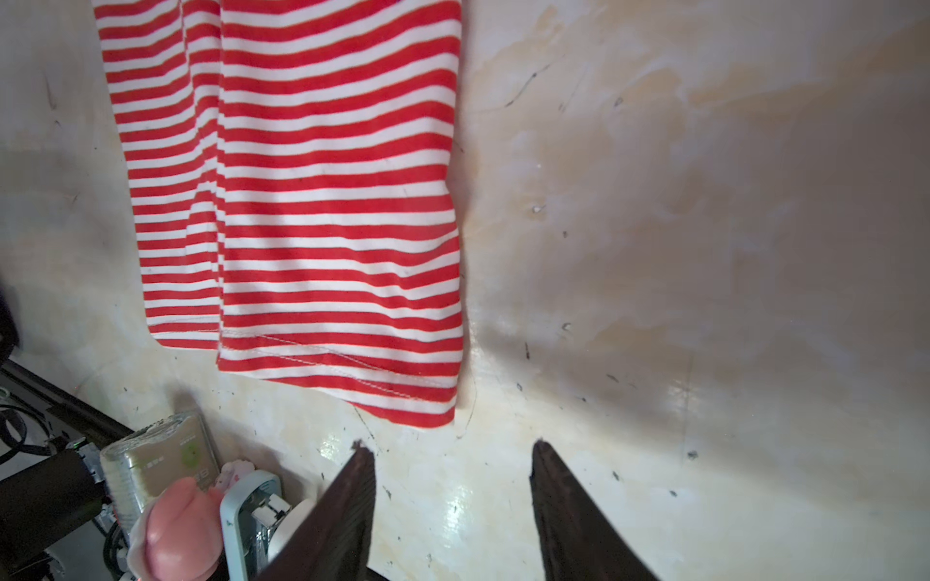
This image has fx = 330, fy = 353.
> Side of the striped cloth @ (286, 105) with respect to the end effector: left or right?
left
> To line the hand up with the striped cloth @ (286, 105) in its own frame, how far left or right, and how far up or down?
left: 68 millimeters / up: 86 millimeters
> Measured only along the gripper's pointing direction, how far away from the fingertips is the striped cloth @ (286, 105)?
92 millimeters
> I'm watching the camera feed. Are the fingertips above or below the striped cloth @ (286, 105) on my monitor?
below
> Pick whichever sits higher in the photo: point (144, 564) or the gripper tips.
the gripper tips
